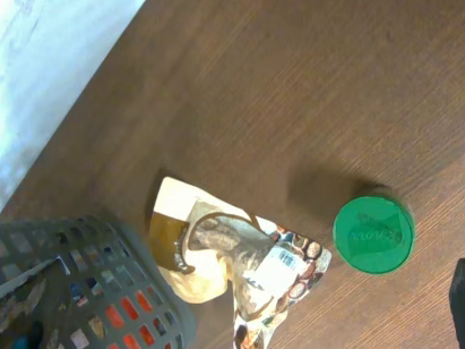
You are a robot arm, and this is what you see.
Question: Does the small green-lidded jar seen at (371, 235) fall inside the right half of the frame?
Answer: yes

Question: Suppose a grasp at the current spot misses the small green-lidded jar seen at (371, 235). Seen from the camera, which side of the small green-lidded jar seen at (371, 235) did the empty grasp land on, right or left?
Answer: left

